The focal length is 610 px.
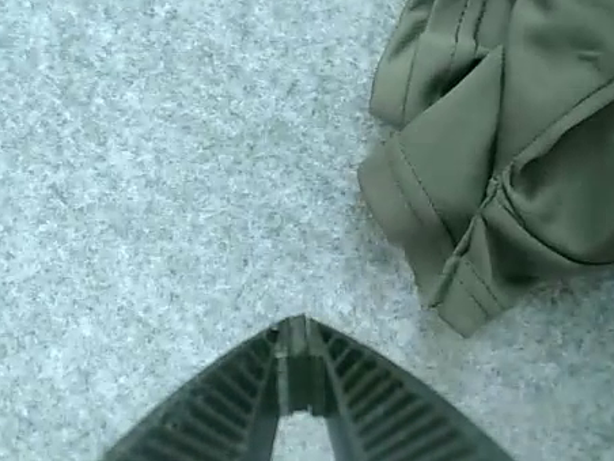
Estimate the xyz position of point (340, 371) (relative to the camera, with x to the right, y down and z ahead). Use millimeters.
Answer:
(6, 26, 115)

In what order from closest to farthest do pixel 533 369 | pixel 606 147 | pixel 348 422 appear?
pixel 348 422
pixel 606 147
pixel 533 369

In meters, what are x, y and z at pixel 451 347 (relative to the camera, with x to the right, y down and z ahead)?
(0.054, 0.043, 0.224)

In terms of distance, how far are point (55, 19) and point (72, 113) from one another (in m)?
0.034

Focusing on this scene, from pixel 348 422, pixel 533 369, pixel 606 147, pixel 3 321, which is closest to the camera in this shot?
pixel 348 422

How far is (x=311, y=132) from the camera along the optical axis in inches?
8.77

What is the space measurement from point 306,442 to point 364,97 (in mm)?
131

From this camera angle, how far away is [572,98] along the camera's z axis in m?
0.174

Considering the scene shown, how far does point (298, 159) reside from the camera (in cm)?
22.4

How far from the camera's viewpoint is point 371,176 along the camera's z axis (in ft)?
0.656

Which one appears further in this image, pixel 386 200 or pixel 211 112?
pixel 211 112

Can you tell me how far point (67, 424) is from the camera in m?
0.244

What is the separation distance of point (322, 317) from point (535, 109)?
0.105 m

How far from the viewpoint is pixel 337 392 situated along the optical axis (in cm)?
10.8

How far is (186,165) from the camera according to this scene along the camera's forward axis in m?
0.229

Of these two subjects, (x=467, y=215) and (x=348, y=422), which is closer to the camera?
(x=348, y=422)

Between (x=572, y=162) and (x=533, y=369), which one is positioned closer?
(x=572, y=162)

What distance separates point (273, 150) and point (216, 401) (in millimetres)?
133

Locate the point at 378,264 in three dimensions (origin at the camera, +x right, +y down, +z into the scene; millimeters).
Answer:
(26, 13, 224)

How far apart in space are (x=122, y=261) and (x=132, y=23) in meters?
0.087

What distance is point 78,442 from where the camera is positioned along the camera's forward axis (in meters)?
0.244

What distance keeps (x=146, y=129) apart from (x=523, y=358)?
162 millimetres

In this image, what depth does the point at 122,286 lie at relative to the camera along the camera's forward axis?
0.775 feet
